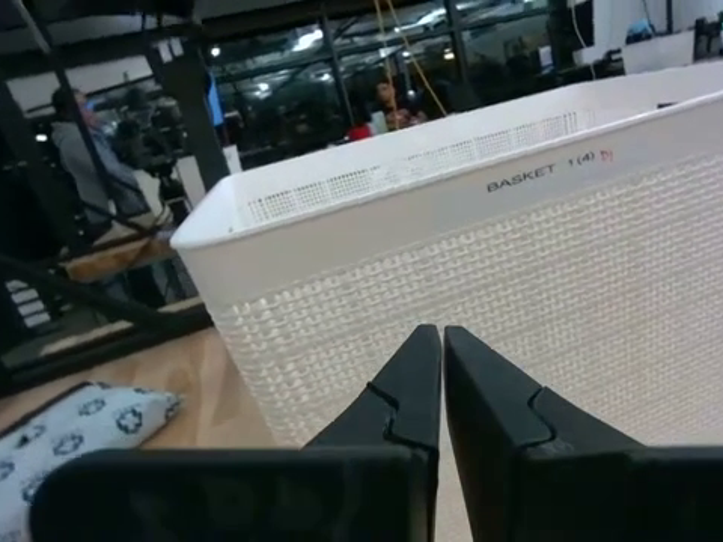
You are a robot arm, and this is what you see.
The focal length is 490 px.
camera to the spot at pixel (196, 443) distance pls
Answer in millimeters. The spot at pixel (196, 443) sits about 465 mm away.
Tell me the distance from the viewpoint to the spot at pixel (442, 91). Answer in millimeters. Its depth is about 3656 mm.
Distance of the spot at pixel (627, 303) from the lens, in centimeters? It's roughly 20 cm from the lens.
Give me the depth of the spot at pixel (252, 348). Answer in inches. Around 7 in.
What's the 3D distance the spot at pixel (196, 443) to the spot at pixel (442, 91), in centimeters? It's about 361 cm.
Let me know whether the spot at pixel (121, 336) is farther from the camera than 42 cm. yes
